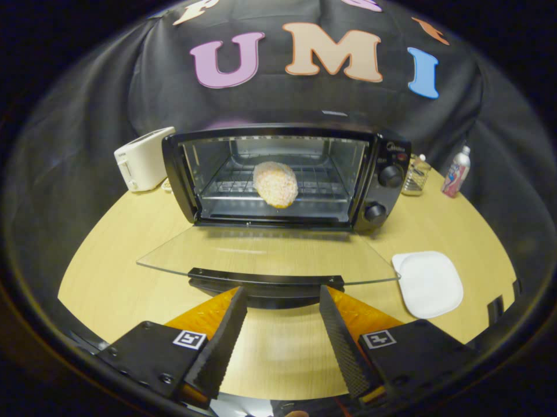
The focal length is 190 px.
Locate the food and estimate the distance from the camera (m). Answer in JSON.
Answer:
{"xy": [275, 184], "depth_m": 0.245}

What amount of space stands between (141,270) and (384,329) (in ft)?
1.165

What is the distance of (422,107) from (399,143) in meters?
0.617

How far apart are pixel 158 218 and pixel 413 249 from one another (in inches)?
20.66

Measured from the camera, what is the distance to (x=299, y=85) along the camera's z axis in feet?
1.710

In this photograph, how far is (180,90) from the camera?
0.545 m

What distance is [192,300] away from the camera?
219mm

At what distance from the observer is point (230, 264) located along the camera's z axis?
27.0cm

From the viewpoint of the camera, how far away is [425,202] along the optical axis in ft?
1.269

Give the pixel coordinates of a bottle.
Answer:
(456, 172)

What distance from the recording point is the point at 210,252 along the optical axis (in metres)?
0.289

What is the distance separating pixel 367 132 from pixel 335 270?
0.724 ft

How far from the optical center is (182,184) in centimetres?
25.5

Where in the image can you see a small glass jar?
(416, 175)

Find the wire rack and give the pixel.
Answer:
(319, 188)

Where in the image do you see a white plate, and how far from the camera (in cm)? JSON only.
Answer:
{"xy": [429, 284], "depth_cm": 20.4}

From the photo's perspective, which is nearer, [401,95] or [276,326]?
[276,326]

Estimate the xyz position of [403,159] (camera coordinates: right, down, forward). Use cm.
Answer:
(16.4, -7.7, 20.5)

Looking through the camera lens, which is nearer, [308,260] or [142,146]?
[308,260]

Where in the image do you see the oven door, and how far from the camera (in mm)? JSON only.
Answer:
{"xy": [267, 255], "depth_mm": 284}

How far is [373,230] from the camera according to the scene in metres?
0.320

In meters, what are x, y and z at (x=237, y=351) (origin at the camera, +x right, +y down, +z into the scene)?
(-0.054, 0.196, 0.161)

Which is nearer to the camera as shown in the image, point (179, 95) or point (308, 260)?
point (308, 260)
